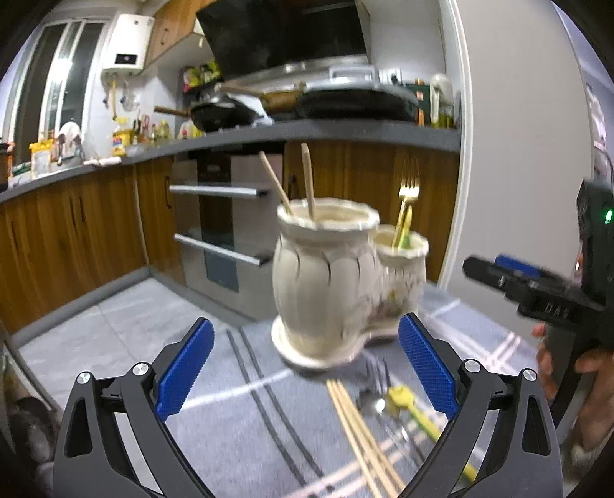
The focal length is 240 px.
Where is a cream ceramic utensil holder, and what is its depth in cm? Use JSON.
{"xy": [327, 275], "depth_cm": 17.1}
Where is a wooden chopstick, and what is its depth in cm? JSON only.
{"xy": [355, 414], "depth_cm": 16.9}
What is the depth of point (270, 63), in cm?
95.4
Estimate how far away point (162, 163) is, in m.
0.877
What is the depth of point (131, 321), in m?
0.914
